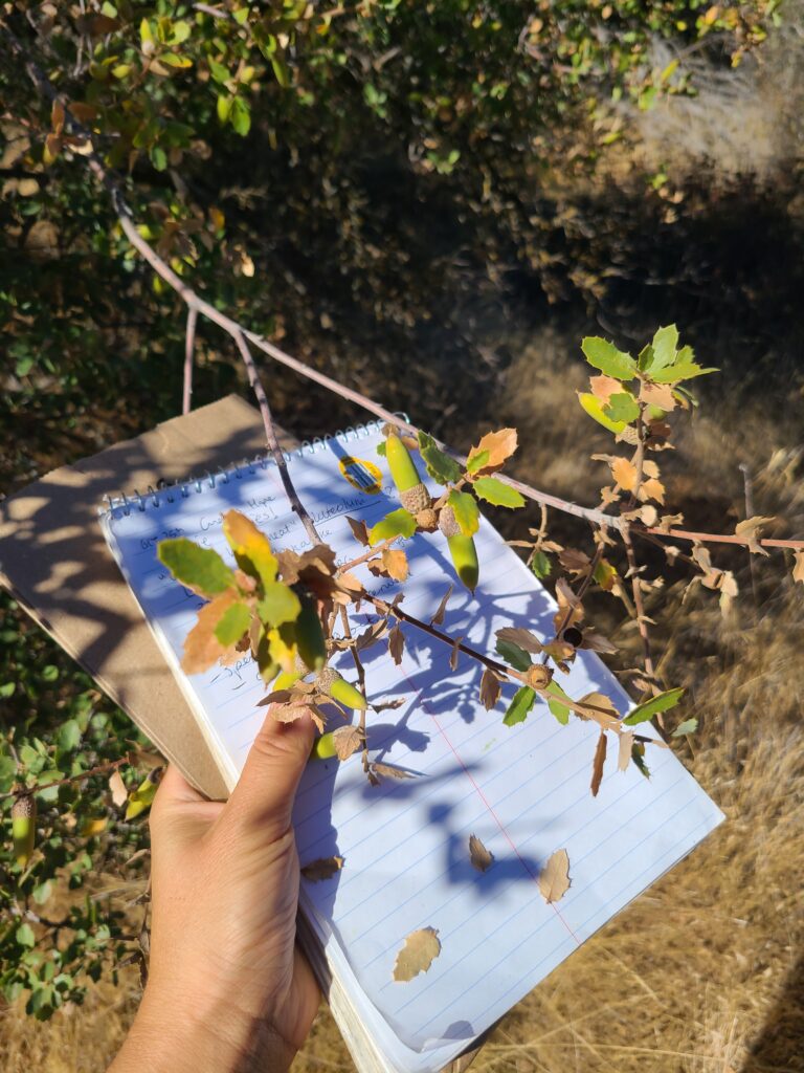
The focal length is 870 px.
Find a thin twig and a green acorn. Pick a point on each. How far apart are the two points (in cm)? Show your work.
Thin twig: at (272, 439), depth ~ 37.6 cm
Green acorn: at (460, 548), depth ~ 32.6 cm
Offset across the image ~ 9.0 cm
Depth offset = 37.6 - 32.6 = 5.0 cm
Total distance = sqrt(offset across the image**2 + depth offset**2) = sqrt(9.0**2 + 5.0**2) = 10.3 cm
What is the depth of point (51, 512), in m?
0.50
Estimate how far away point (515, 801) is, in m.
0.44
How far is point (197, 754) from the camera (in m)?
0.46
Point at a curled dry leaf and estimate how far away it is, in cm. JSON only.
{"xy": [598, 763], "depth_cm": 35.6}
